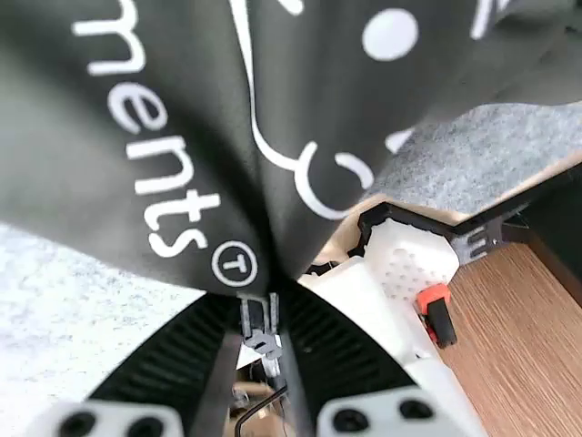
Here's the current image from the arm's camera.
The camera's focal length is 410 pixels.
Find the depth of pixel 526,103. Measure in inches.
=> About 7.0 in from the camera.
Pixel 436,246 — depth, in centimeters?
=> I'd estimate 22.1 cm.
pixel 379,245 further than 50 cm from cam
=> No.
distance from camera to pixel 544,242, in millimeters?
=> About 225 mm.
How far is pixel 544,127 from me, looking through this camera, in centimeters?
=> Looks like 19.7 cm.
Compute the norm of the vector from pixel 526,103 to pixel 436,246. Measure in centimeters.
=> Approximately 8.1 cm.
